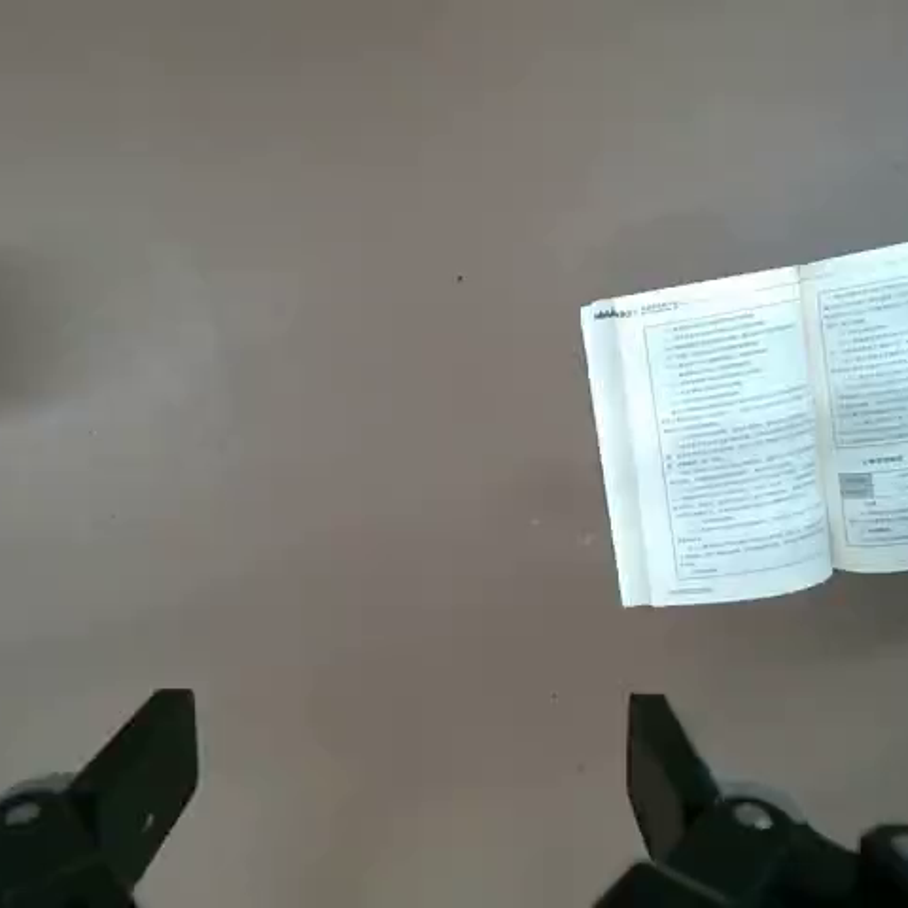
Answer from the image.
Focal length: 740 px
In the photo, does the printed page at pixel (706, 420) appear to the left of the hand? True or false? false
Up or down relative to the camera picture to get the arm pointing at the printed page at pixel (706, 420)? up
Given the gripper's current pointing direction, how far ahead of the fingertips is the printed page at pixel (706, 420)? 0.383 meters
